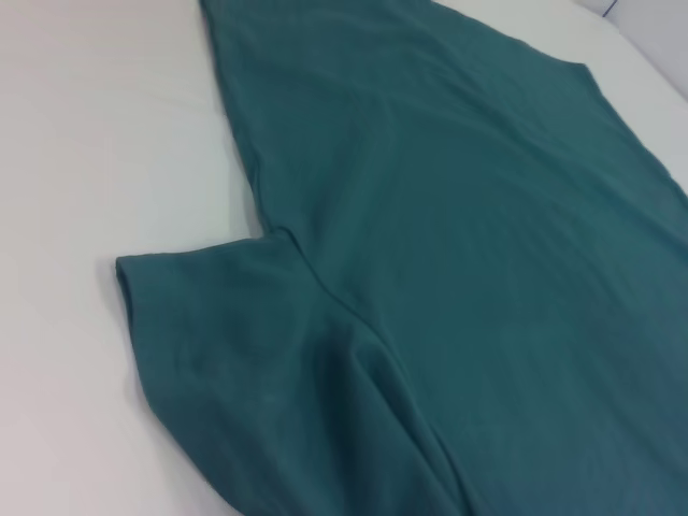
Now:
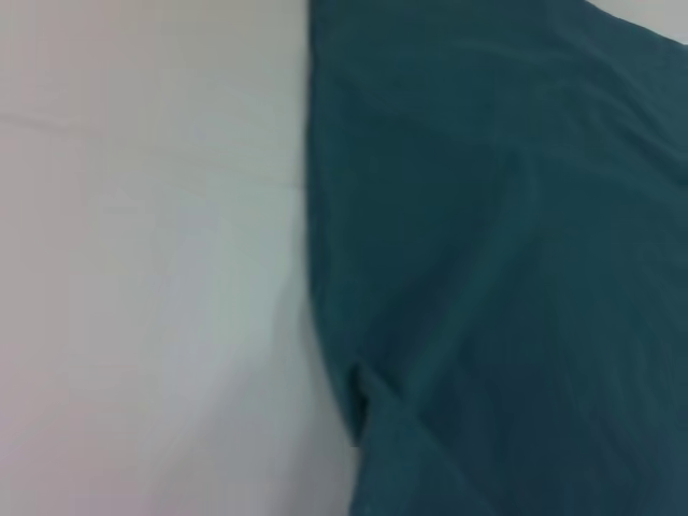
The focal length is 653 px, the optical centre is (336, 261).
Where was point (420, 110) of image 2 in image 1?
[300, 61]
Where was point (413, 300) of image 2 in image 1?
[322, 191]
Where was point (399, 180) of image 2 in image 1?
[295, 110]
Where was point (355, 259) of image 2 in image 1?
[274, 163]
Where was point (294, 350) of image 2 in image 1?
[244, 222]
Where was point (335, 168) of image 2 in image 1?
[245, 100]
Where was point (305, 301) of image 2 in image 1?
[244, 190]
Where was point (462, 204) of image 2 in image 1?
[344, 129]
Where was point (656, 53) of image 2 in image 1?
[465, 30]
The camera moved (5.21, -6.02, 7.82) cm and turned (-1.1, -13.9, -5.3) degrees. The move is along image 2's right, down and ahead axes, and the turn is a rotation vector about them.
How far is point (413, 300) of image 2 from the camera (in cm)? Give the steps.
In image 1: (322, 191)
Lens distortion: small
With the camera's turn undone = (322, 191) rotated by (1.1, 13.9, 5.3) degrees = (490, 183)
Disparity in y = 183 - 300 = -117 px
Pixels from centre = 183 - 261 = -78 px
Depth = (focal length * move down - pixels from centre * move ahead) / disparity = (653 * (-6.02) - (-78) * 7.82) / (-117) = (-3931.06 - (-609.96)) / (-117) = -3321.1 / (-117) = 28.4 cm
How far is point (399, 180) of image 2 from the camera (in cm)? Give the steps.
In image 1: (295, 110)
Lens distortion: small
With the camera's turn undone = (295, 110) rotated by (1.1, 13.9, 5.3) degrees = (470, 98)
Disparity in y = 98 - 180 = -82 px
Pixels from centre = 98 - 261 = -163 px
Depth = (focal length * move down - pixels from centre * move ahead) / disparity = (653 * (-6.02) - (-163) * 7.82) / (-82) = (-3931.06 - (-1274.66)) / (-82) = -2656.4 / (-82) = 32.4 cm
